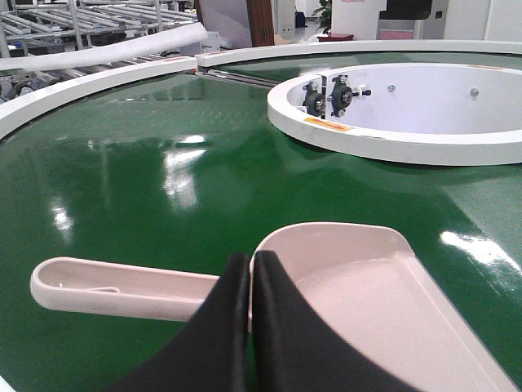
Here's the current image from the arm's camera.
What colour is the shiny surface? The shiny surface is dark green.
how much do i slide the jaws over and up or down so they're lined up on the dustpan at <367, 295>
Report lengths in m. right 0.099, down 0.136
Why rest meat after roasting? Resting lets the juices settle back through the meat so it stays moist.
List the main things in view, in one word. Dustpan
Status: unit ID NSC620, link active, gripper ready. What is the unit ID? It is NSC620
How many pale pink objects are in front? Just one
